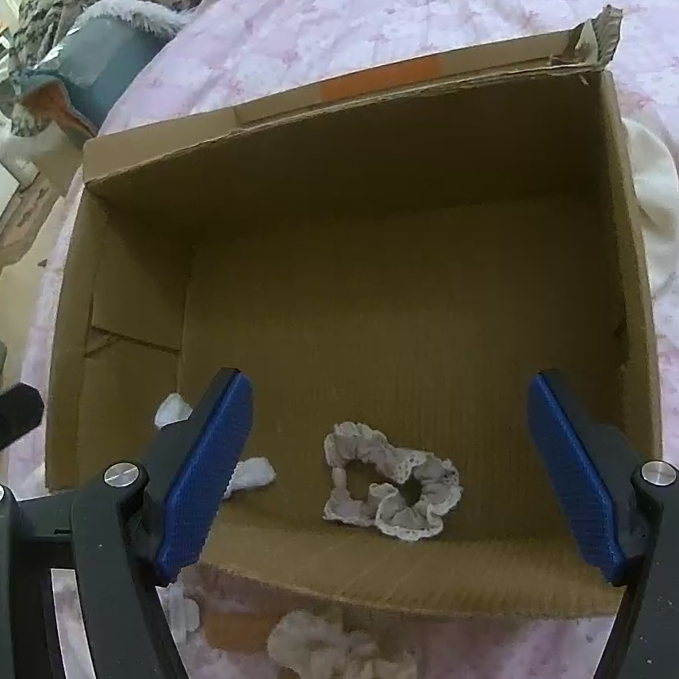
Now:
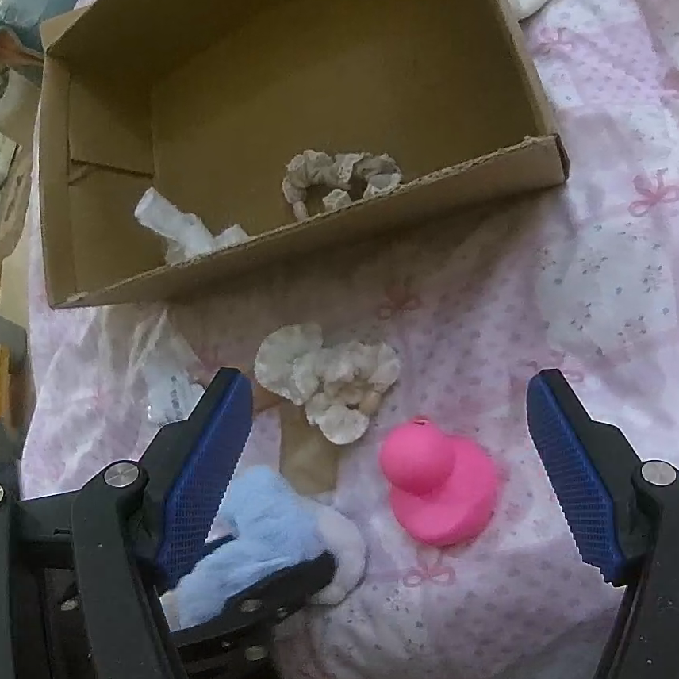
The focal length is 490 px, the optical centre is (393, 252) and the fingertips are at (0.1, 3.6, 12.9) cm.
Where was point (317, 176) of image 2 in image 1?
[368, 457]
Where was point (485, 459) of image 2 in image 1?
out of view
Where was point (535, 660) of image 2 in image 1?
out of view
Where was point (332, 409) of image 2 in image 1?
out of view
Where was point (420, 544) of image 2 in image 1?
out of view
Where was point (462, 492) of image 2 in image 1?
out of view
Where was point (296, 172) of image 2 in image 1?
[343, 440]
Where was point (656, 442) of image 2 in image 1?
out of view
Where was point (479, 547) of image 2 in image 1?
out of view
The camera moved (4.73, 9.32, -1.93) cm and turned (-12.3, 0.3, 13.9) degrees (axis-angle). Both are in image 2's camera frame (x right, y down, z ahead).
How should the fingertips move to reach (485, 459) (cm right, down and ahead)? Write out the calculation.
Match in image 1: out of view, so can't triangulate
Depth by eye ≈ 16.8 cm
Right of the camera ≈ 3.4 cm
Down from the camera ≈ 7.7 cm
Offset = (right, down, depth) - fingertips = (3.4, 7.7, 16.8) - (0.1, 3.6, 12.9) = (3.3, 4.1, 3.9) cm
If I closed now, would that point be between the fingertips? no
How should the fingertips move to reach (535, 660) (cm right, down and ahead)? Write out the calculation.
Match in image 1: out of view, so can't triangulate
Depth by eye ≈ 13.1 cm
Right of the camera ≈ 5.4 cm
Down from the camera ≈ 15.4 cm
Offset = (right, down, depth) - fingertips = (5.4, 15.4, 13.1) - (0.1, 3.6, 12.9) = (5.3, 11.8, 0.2) cm
If I closed now, would that point be between the fingertips? no
